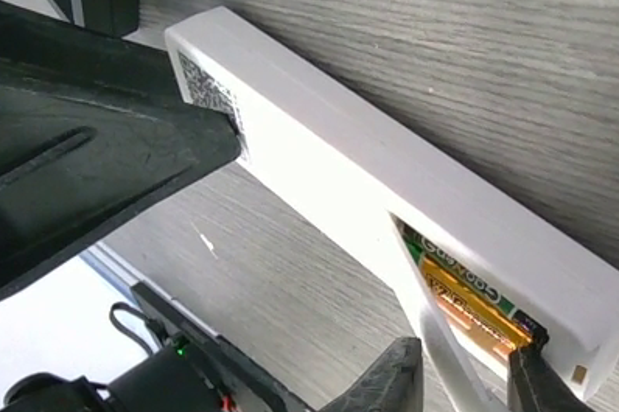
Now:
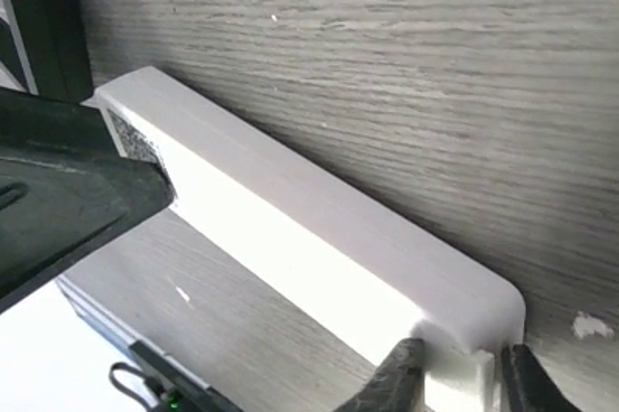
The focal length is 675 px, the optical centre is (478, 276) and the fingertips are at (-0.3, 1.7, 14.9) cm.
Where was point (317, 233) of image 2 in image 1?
[423, 206]
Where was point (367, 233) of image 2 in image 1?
[477, 211]
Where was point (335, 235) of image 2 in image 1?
[442, 210]
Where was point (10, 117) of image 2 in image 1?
[64, 52]
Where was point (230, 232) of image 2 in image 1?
[308, 192]
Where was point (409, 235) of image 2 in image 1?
[521, 216]
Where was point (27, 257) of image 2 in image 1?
[89, 205]
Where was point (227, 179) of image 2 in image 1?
[315, 138]
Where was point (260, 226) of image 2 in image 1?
[349, 191]
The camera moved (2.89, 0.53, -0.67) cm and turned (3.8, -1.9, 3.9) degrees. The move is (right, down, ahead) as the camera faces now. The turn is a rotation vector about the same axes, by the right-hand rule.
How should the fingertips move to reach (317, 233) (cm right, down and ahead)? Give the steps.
Match in image 1: (423, 206)
Lens distortion: small
Without the rotation = (423, 206) rotated by (-3.8, 1.9, -3.9) degrees = (443, 254)
Shift in x = 443 − 317 = 126 px
Pixels from centre = 443 − 478 = -35 px
Depth = (focal length × move right − pixels from centre × move ahead) ÷ shift = (675 × 2.89 − (-35) × (-0.67)) ÷ 126 = (1950.75 − 23.45) ÷ 126 = 1927.3 ÷ 126 = 15.3 cm
Right of the camera = (x − centre x) × depth ÷ focal length = (317 − 478) × 15.3 ÷ 675 = -3.6 cm
Down from the camera = (y − centre y) × depth ÷ focal length = (233 − 276) × 15.3 ÷ 675 = -1.0 cm
From the fingertips = (right, down, depth) − fingertips = (-3.6, -1.0, 15.3) − (-0.3, 1.7, 14.9) = (-3.3, -2.7, 0.4) cm
If I closed now, would that point be between the fingertips? no
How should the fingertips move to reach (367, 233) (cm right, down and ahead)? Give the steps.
Match in image 1: (477, 211)
Lens distortion: small
Without the rotation = (477, 211) rotated by (-3.8, 1.9, -3.9) degrees = (496, 255)
Shift in x = 496 − 367 = 129 px
Pixels from centre = 496 − 478 = 18 px
Depth = (focal length × move right − pixels from centre × move ahead) ÷ shift = (675 × 2.89 − 18 × (-0.67)) ÷ 129 = (1950.75 − (-12.06)) ÷ 129 = 1962.81 ÷ 129 = 15.2 cm
Right of the camera = (x − centre x) × depth ÷ focal length = (367 − 478) × 15.2 ÷ 675 = -2.5 cm
Down from the camera = (y − centre y) × depth ÷ focal length = (233 − 276) × 15.2 ÷ 675 = -1.0 cm
From the fingertips = (right, down, depth) − fingertips = (-2.5, -1.0, 15.2) − (-0.3, 1.7, 14.9) = (-2.2, -2.7, 0.3) cm
If I closed now, would that point be between the fingertips? no
